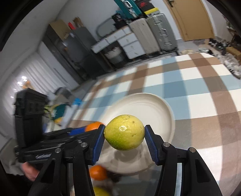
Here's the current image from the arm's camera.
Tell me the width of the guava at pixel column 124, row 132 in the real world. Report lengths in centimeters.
The physical width of the guava at pixel column 124, row 132 comes out to 4.8 centimeters.
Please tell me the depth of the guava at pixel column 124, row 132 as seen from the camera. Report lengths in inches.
The range from the camera to the guava at pixel column 124, row 132 is 4.0 inches.
